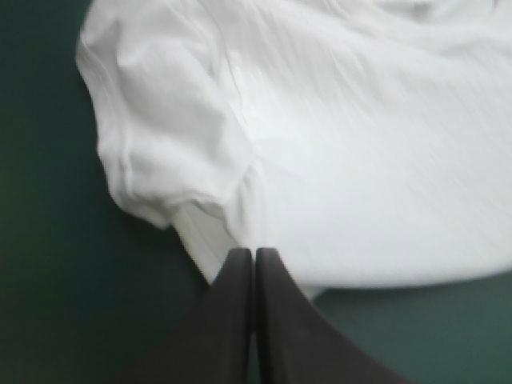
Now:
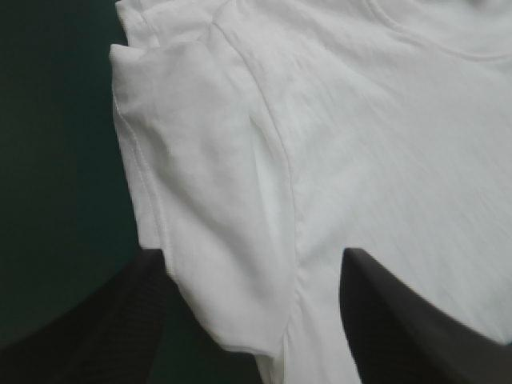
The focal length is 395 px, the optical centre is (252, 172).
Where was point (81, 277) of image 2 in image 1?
out of view
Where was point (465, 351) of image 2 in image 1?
on the gripper
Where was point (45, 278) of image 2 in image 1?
out of view
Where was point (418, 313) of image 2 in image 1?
on the gripper
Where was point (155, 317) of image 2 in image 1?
on the gripper
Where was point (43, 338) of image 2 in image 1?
on the gripper
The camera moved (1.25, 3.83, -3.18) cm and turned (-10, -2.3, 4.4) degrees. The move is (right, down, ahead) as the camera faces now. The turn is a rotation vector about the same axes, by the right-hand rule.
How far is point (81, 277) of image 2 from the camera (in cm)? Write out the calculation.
In image 1: out of view, so can't triangulate
Depth ≈ 22.5 cm
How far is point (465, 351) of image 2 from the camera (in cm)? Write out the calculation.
In image 1: it moves with the camera, so can't triangulate
Depth ≈ 6.8 cm
